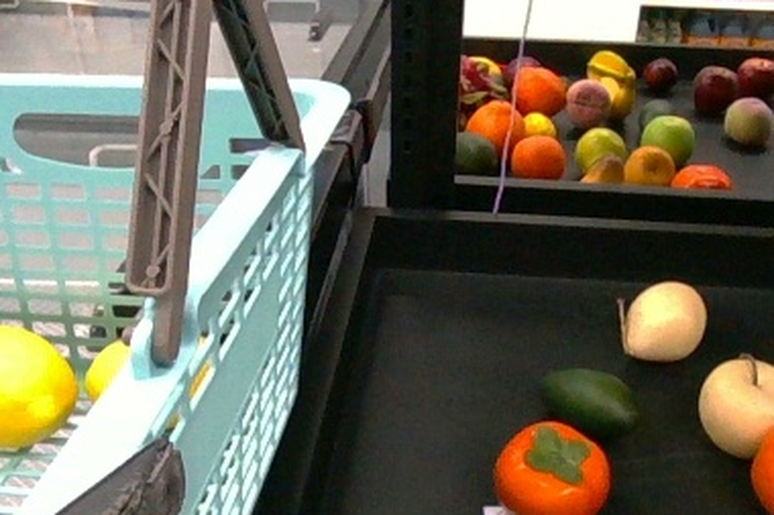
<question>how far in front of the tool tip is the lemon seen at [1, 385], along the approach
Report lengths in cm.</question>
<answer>The lemon seen at [1, 385]: 27.8 cm.</answer>
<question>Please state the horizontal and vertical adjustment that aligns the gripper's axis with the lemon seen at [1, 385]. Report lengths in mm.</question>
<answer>Move 240 mm left and 185 mm down.</answer>
